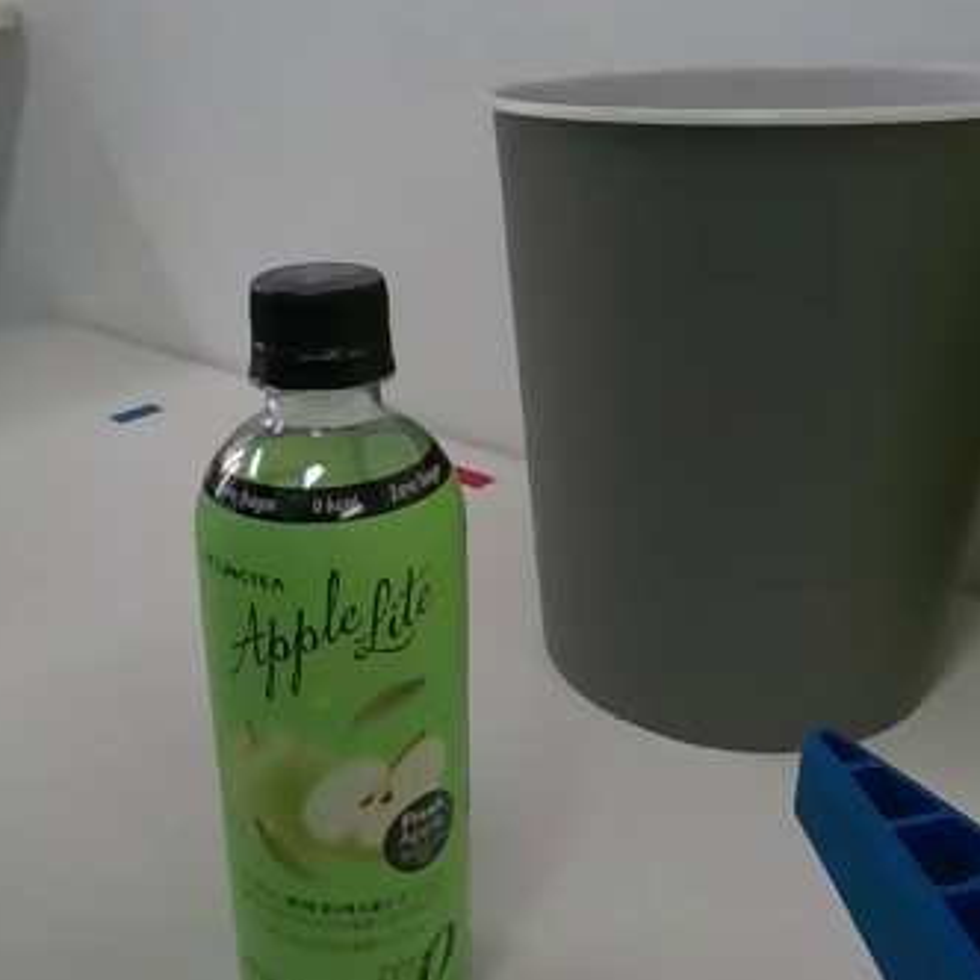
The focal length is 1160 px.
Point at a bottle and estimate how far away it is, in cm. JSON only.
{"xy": [340, 680], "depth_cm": 25.2}
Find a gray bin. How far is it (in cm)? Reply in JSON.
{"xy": [777, 379], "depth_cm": 36.4}
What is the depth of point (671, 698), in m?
0.428
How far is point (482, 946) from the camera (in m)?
0.342
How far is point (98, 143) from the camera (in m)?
0.903
